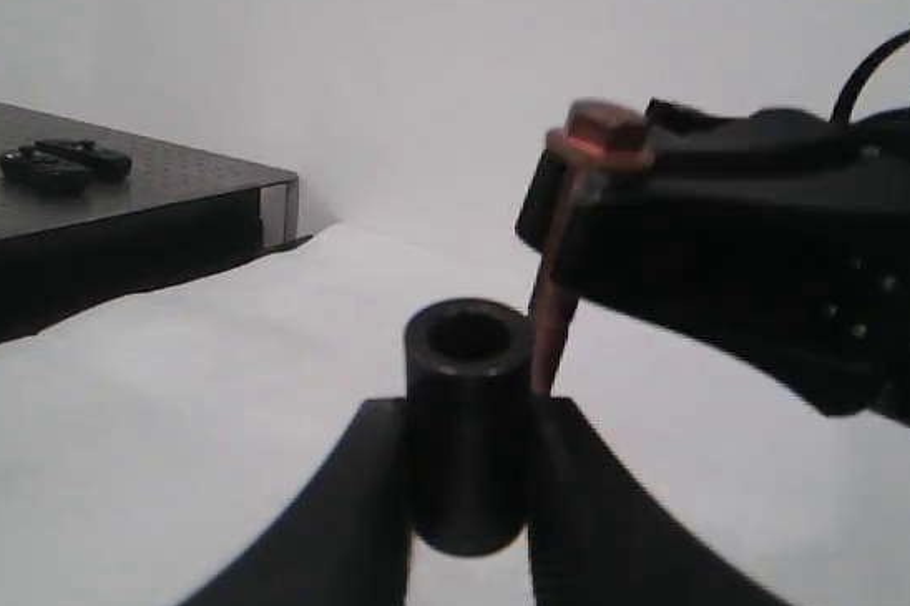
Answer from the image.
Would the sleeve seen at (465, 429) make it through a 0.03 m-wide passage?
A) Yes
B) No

A

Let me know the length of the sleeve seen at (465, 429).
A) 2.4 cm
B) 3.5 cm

B

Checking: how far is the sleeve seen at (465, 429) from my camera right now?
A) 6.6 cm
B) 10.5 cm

B

